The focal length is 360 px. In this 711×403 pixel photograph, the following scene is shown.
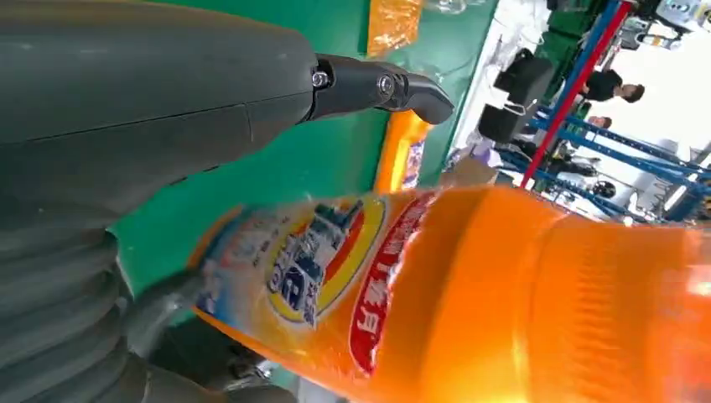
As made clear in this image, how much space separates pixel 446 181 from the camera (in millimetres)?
1030

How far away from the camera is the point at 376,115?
1.870ft

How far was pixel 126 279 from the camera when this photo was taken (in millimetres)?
348
